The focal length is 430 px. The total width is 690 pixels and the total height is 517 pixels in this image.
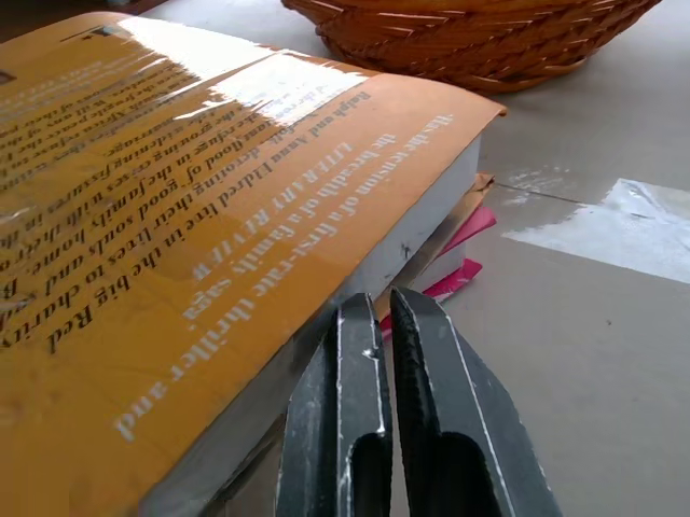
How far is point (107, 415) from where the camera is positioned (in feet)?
0.230

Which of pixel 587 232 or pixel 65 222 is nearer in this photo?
pixel 65 222

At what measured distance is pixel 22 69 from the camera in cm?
17.6

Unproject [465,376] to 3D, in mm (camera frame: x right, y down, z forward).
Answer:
(20, 19, 68)

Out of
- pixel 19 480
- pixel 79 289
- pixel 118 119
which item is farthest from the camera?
pixel 118 119

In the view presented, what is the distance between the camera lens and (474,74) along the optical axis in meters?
0.206

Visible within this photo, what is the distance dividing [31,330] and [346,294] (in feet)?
0.211

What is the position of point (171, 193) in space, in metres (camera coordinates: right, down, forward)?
(-0.043, -0.017, 0.109)

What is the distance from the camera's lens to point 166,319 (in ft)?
0.271

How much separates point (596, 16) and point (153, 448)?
0.742ft

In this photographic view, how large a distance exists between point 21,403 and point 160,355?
0.085ft

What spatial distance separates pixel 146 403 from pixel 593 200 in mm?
169

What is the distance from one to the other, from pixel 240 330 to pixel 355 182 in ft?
0.155

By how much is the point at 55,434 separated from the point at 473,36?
0.207m

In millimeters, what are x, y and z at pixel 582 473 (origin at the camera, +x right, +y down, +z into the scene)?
(60, 53, 103)

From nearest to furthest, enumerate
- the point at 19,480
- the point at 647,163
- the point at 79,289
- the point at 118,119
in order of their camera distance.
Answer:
the point at 19,480, the point at 79,289, the point at 118,119, the point at 647,163

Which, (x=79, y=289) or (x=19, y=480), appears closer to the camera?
(x=19, y=480)

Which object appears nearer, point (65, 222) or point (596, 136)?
point (65, 222)

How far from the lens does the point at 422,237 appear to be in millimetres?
113

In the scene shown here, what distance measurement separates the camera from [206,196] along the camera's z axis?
0.107m

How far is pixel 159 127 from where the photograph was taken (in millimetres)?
131

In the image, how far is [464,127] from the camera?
11.8 centimetres

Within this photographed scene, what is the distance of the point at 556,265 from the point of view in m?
0.146
